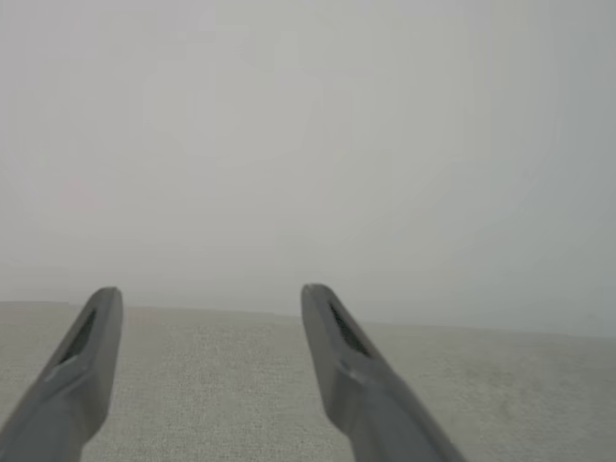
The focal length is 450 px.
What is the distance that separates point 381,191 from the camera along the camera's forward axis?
0.66 m

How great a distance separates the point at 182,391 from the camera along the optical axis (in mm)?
333

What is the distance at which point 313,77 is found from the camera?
0.58 metres

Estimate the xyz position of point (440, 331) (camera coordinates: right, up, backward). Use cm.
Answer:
(12.0, -9.2, -45.0)

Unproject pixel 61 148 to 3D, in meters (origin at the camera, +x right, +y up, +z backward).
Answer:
(-0.317, 0.109, -0.539)

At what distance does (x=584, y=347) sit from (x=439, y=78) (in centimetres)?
35.1

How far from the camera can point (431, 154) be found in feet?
2.14

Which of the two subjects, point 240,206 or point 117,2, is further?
point 240,206

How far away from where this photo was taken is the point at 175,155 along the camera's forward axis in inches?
22.66

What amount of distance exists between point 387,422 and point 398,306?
2.239 feet

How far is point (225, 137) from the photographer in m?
0.58

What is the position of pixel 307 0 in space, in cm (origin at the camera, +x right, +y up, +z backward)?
(-0.1, 27.5, -54.4)

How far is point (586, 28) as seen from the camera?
2.088 feet

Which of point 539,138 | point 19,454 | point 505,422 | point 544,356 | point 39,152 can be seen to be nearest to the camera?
point 19,454

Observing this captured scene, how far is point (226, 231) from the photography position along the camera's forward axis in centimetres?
62.8

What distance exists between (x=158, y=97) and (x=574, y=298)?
703 millimetres

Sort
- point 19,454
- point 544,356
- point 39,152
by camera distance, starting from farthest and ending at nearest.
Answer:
point 39,152, point 544,356, point 19,454

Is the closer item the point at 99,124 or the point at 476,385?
the point at 476,385

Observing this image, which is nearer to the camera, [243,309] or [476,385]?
[476,385]

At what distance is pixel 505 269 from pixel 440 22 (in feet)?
1.23

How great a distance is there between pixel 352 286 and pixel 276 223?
155 millimetres

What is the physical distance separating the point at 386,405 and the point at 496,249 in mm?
710

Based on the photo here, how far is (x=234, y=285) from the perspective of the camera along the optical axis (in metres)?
0.66
